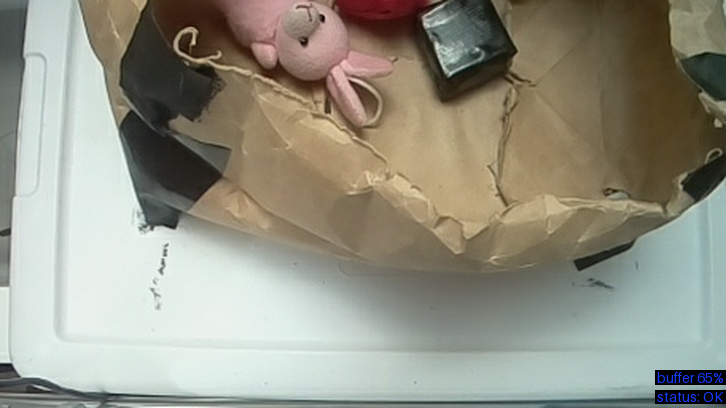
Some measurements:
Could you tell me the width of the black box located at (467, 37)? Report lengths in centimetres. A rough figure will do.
4 centimeters.

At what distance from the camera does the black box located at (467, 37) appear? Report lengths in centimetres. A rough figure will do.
27 centimeters.

